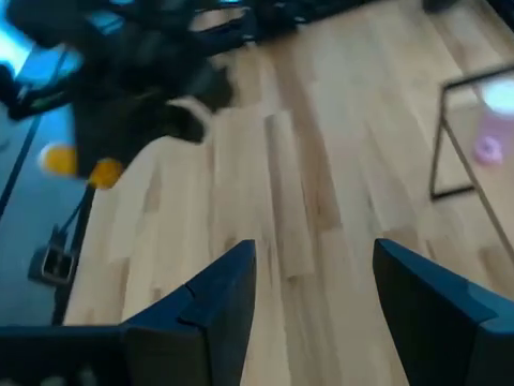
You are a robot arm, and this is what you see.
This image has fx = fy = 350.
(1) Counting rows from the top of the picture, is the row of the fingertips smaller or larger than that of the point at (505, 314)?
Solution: Smaller.
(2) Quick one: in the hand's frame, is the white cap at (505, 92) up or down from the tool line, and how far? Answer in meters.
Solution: Up: 0.038 m.
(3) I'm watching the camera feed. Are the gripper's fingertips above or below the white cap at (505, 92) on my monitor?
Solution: Below.
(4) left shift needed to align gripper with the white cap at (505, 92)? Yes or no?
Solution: No.
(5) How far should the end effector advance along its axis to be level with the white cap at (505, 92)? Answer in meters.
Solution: About 0.137 m.
